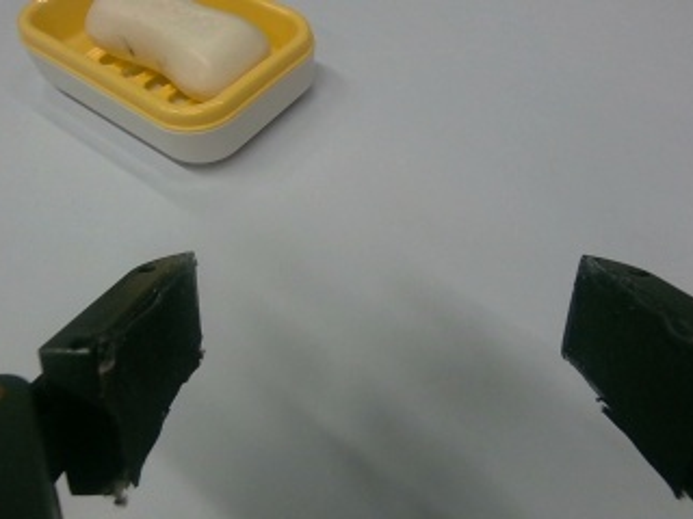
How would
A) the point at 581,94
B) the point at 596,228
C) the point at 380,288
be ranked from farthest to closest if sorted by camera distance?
the point at 581,94 → the point at 596,228 → the point at 380,288

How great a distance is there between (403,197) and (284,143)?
0.066 metres

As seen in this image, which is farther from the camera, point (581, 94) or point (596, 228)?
point (581, 94)

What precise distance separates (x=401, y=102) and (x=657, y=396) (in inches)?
8.38

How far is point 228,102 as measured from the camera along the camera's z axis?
19.5 cm

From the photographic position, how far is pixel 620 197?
0.745ft

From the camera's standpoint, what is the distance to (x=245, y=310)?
18.5 cm

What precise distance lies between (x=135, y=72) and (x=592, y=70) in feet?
0.842

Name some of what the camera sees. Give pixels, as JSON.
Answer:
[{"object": "dish", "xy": [189, 107]}]

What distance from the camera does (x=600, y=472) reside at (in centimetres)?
16.0

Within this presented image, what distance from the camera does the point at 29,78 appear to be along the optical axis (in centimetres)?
25.2

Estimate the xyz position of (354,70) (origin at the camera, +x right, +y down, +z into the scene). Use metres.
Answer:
(0.004, -0.108, 0.268)

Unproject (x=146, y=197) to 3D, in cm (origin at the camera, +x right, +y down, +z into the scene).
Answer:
(-9.1, -2.8, 21.2)

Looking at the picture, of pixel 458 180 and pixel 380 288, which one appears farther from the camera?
pixel 458 180

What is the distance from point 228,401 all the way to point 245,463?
0.022 m

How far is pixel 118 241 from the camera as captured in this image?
19.9cm

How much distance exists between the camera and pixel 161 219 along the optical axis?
0.206m

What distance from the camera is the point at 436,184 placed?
22.5 centimetres
